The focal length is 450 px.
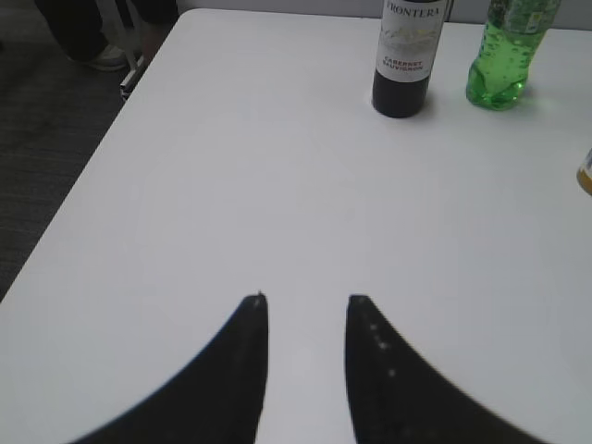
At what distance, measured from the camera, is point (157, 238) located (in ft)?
1.43

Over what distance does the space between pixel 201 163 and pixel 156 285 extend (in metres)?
0.15

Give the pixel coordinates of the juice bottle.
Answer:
[586, 173]

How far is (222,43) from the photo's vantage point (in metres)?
0.66

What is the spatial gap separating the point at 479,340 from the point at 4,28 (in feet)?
8.02

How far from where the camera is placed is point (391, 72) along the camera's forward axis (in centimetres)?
49.2

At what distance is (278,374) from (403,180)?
23.2 centimetres

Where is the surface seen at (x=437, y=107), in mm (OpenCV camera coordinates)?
(165, -120, 539)

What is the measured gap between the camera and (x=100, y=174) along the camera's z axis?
49.5 centimetres

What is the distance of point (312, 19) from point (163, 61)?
0.751ft

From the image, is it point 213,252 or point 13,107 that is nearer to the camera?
point 213,252

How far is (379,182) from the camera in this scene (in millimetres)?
467

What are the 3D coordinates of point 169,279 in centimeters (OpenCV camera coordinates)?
(-11.4, 6.3, 40.4)

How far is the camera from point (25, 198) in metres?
1.38

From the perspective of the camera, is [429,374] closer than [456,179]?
Yes

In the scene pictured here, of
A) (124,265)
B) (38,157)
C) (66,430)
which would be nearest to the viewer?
(66,430)

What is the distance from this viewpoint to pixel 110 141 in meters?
0.53

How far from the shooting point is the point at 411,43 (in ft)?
1.50
